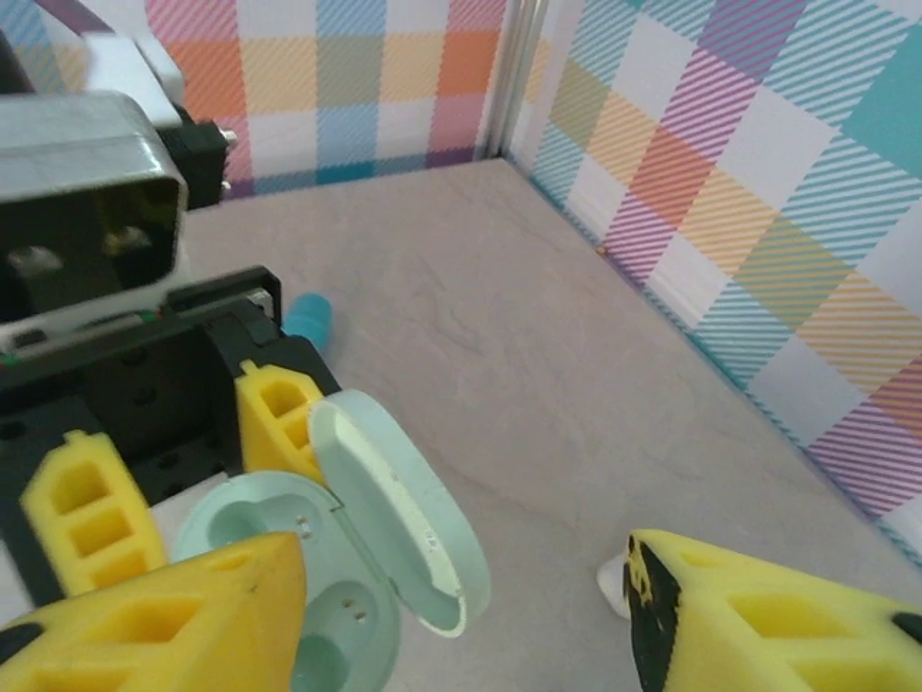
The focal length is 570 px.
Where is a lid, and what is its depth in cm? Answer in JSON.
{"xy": [440, 597], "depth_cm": 13.4}
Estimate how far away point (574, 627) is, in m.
0.42
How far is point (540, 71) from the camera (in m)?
0.79
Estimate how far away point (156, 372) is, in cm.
16.0
